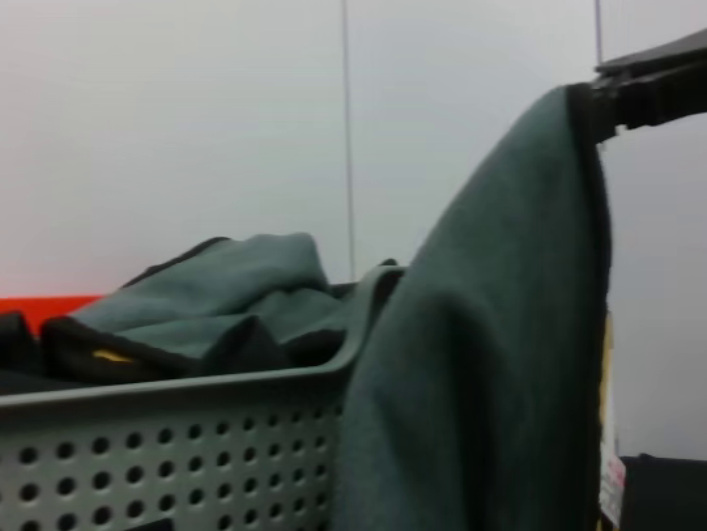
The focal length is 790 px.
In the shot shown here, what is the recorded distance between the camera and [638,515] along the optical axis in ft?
2.237

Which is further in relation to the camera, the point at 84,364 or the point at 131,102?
the point at 131,102

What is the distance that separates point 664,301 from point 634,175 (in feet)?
0.468

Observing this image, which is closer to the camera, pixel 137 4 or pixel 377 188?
pixel 137 4

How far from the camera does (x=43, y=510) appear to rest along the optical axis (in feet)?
0.734

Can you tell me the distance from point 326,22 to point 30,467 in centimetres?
50.8

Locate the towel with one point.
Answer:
[498,396]

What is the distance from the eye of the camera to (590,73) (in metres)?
0.908

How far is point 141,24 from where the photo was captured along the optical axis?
0.548 metres

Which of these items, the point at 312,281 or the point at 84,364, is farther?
the point at 312,281

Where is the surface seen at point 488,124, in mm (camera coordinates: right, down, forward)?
(131, -137, 787)

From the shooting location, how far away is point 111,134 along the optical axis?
0.528 m

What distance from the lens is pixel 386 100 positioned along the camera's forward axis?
0.697 metres

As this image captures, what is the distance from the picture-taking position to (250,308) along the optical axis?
14.78 inches

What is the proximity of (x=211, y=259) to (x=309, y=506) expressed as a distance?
17.0cm

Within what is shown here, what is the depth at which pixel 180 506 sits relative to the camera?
250mm

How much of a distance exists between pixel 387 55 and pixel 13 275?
37.4 cm

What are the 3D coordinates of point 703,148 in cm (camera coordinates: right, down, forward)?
(36.6, -12.2, 85.3)

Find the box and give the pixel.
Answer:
(120, 475)
